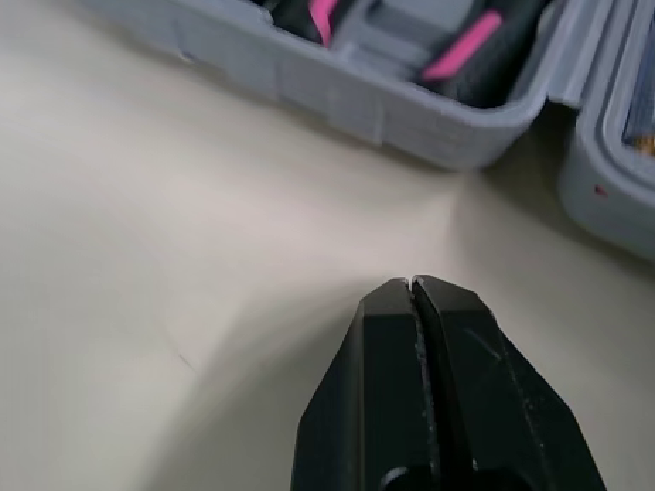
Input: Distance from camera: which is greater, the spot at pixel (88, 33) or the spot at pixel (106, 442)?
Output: the spot at pixel (88, 33)
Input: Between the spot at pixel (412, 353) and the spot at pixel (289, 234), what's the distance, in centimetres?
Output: approximately 4.8 cm
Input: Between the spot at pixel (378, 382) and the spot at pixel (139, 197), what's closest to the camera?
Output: the spot at pixel (378, 382)
